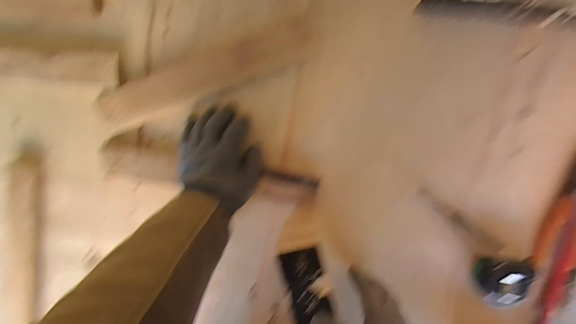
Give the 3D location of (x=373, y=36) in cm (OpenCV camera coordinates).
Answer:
(12.2, -18.1, 36.5)

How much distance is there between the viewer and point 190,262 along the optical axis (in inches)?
11.09

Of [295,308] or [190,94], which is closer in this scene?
[295,308]

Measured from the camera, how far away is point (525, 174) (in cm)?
37.5

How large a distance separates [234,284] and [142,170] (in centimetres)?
24.2

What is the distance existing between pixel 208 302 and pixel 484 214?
1.511 feet

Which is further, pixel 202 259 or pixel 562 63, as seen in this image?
pixel 562 63

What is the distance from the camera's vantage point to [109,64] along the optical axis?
1.256 ft

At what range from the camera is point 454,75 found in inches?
14.04

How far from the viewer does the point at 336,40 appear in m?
0.369

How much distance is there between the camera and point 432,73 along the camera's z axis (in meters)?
0.362

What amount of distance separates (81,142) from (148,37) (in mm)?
204

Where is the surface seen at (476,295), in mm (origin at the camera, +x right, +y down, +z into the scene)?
(289, 205, 391)

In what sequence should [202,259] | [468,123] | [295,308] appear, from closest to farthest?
1. [202,259]
2. [295,308]
3. [468,123]

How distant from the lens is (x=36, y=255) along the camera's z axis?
45.4cm

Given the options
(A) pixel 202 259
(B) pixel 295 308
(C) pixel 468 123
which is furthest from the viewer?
(C) pixel 468 123

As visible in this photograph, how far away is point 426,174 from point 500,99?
14.2 cm

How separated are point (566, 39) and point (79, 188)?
0.743 meters

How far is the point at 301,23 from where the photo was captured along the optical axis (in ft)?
1.208

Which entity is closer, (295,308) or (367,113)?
(295,308)

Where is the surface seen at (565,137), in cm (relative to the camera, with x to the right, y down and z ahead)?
(38.8, -3.4, 35.7)

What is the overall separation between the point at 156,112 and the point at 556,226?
0.620 metres

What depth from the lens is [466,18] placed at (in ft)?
1.099
